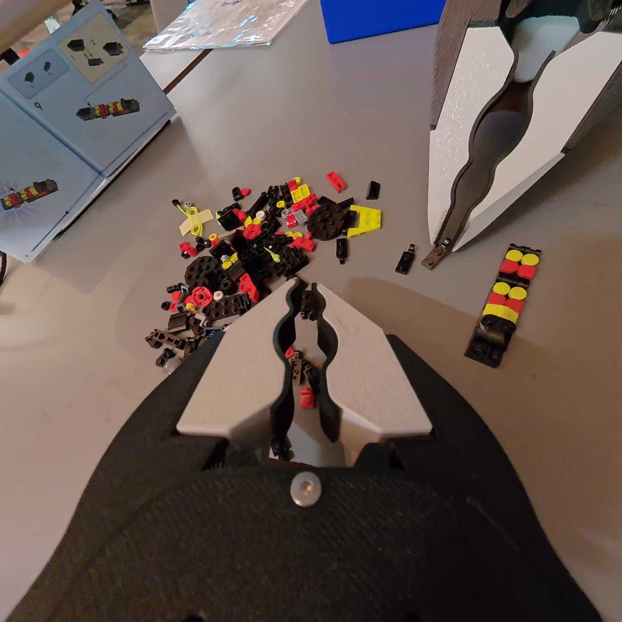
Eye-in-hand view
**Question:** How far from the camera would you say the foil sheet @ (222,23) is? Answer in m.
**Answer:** approximately 0.443 meters

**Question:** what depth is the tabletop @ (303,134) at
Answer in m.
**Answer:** approximately 0.270 meters

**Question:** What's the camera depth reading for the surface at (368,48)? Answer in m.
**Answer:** approximately 0.306 meters

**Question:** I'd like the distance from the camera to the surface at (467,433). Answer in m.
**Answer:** approximately 0.064 meters

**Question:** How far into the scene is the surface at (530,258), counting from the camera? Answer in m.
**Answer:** approximately 0.154 meters

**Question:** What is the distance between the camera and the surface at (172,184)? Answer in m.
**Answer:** approximately 0.290 meters

